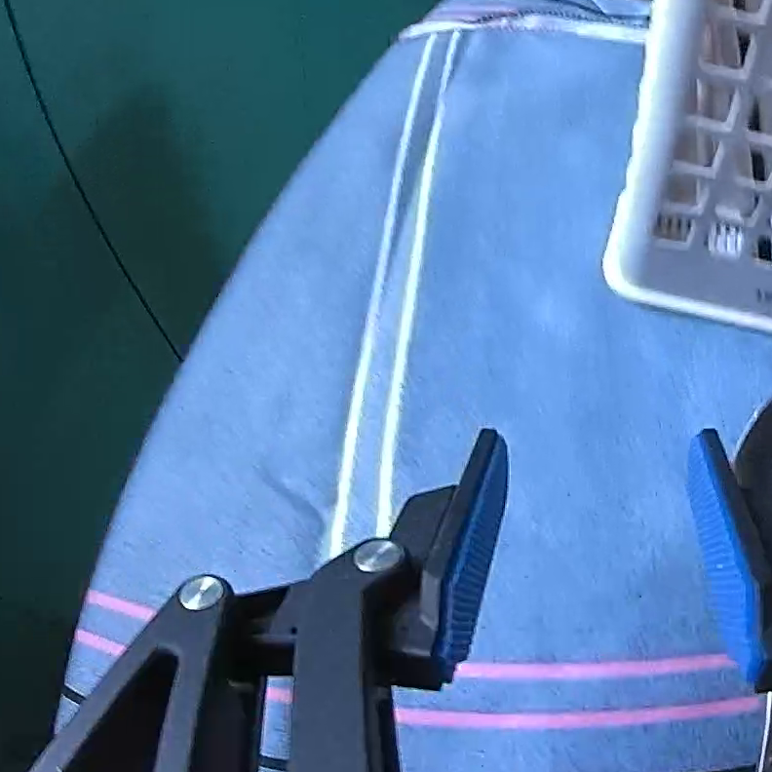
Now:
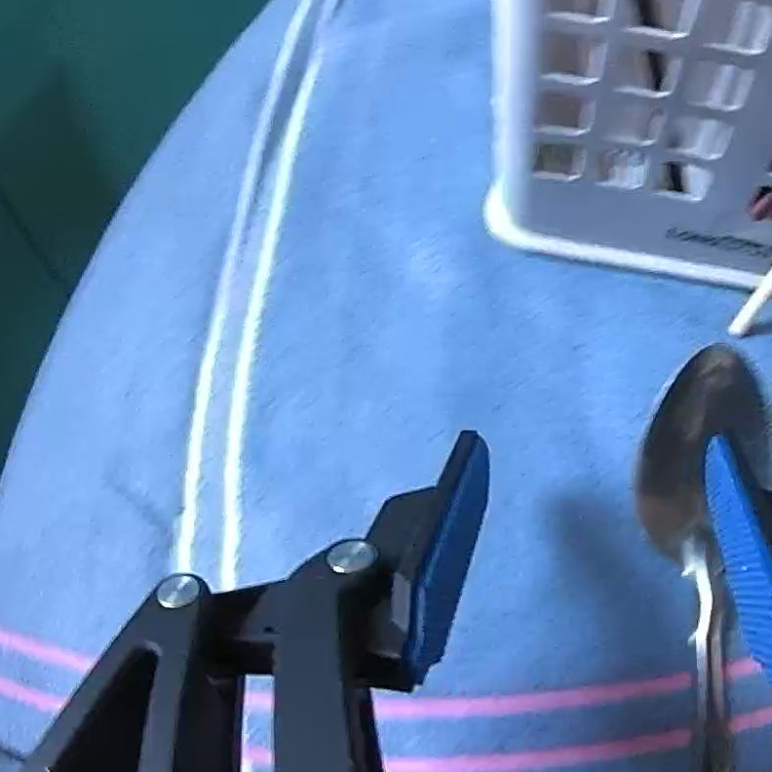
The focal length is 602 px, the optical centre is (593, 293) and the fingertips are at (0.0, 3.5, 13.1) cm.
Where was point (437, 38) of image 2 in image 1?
[550, 106]
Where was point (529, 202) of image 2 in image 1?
[645, 262]
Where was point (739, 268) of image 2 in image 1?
out of view
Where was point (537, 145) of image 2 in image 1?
[657, 216]
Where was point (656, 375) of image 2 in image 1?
[744, 411]
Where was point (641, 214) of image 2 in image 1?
[737, 278]
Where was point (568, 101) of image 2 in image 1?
[688, 183]
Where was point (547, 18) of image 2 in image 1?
[684, 120]
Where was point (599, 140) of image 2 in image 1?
[709, 216]
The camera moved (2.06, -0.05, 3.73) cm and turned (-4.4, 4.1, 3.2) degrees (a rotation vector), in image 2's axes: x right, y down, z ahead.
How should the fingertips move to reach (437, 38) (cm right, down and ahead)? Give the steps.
Same point in image 1: (550, 106)
Lens distortion: too large to triangulate
Depth ~ 24.4 cm
Right of the camera ~ -6.9 cm
Down from the camera ~ -11.3 cm
Offset = (right, down, depth) - fingertips = (-6.9, -11.3, 24.4) - (0.0, 3.5, 13.1) = (-6.9, -14.8, 11.3) cm
Between the fingers? no
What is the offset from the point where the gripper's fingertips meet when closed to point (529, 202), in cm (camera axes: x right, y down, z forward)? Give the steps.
Same point in image 1: (645, 262)
Lens distortion: small
With the camera's turn undone = (645, 262) rotated by (4.4, -4.1, -3.2) degrees = (599, 214)
Parallax in x = 599 - 529 = 70 px
Pixels from centre = 599 - 593 = 6 px
Depth = (focal length * move right - pixels from centre * move ahead) / parallax = (602 * 2.06 - 6 * 3.73) / 70 = (1240.12 - 22.38) / 70 = 1217.74 / 70 = 17.4 cm
Right of the camera = (x - centre x) * depth / focal length = (529 - 593) * 17.4 / 602 = -1.8 cm
Down from the camera = (y - centre y) * depth / focal length = (202 - 293) * 17.4 / 602 = -2.6 cm
Offset = (right, down, depth) - fingertips = (-1.8, -2.6, 17.4) - (0.0, 3.5, 13.1) = (-1.8, -6.1, 4.3) cm
Between the fingers? no
